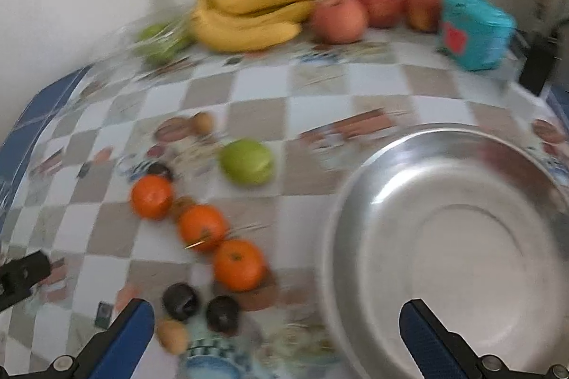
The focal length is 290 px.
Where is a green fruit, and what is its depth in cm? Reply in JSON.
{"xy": [246, 161], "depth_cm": 22.4}
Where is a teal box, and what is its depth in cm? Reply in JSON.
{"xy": [474, 30], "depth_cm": 22.3}
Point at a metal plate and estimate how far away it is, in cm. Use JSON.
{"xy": [451, 218], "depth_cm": 20.2}
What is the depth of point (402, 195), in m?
0.22
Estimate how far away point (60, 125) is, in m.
0.38
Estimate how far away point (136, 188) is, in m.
0.23
